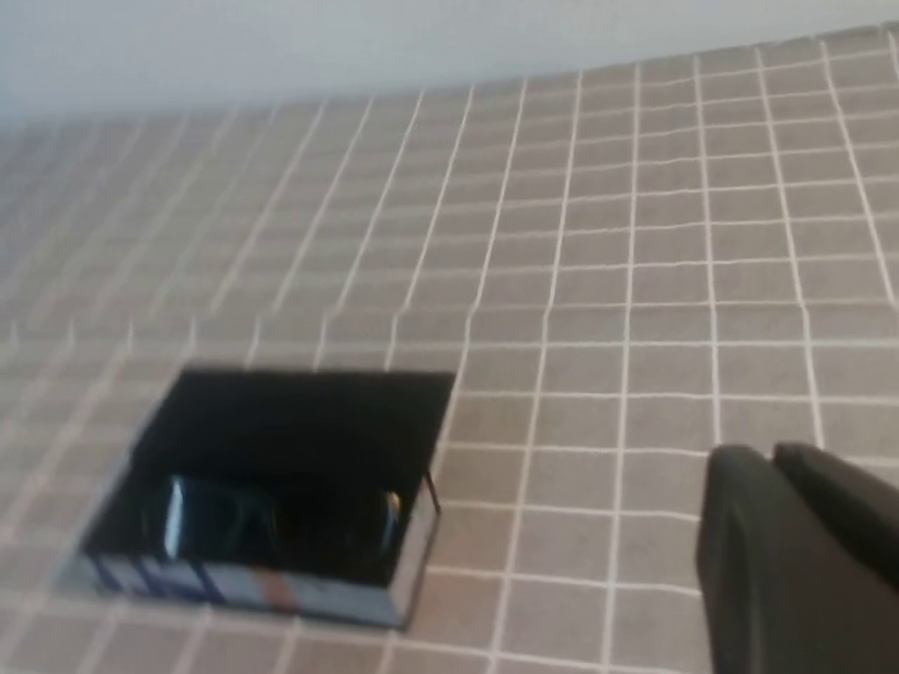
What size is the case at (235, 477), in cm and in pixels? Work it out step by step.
True size: about 17.0 cm
Edges: (123, 464), (439, 503)
Apparent size = sqrt((439 - 123)^2 + (503 - 464)^2) = 318 px
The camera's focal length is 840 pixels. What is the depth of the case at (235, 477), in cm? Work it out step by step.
Depth = focal length * true size / apparent size = 840 * 17.0 / 318 = 44.9 cm
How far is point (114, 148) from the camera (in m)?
0.83
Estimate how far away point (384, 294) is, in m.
0.57
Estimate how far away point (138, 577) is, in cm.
42.5
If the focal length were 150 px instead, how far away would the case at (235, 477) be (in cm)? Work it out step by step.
Depth = focal length * true size / apparent size = 150 * 17.0 / 318 = 8.0 cm
